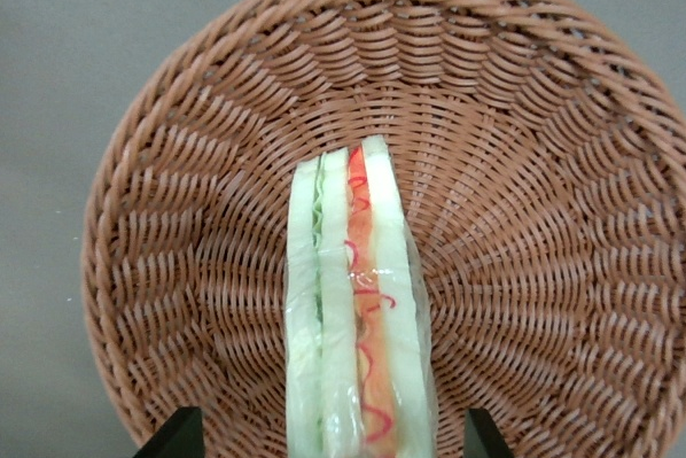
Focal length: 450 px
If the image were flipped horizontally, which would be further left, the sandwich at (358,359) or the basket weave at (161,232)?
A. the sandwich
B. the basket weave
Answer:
A. the sandwich
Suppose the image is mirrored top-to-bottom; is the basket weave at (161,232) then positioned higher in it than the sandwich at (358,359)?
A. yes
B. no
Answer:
B. no
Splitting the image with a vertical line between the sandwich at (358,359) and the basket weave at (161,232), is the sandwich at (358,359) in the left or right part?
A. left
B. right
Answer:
B. right
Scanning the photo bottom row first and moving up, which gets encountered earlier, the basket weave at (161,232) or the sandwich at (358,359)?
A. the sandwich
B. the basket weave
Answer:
A. the sandwich
